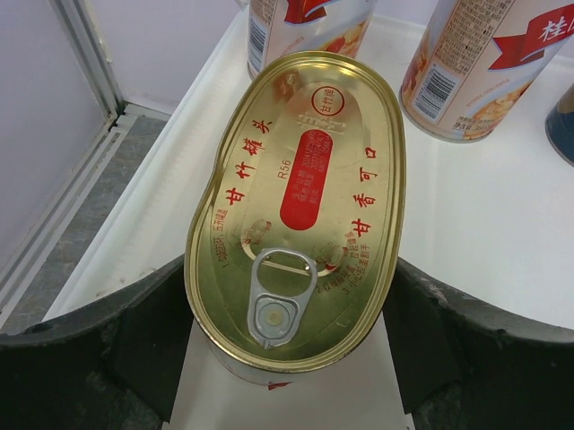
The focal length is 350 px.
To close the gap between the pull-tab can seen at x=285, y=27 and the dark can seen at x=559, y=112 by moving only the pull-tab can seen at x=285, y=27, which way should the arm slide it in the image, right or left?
Right
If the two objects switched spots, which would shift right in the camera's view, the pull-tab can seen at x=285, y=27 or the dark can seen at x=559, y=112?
The pull-tab can
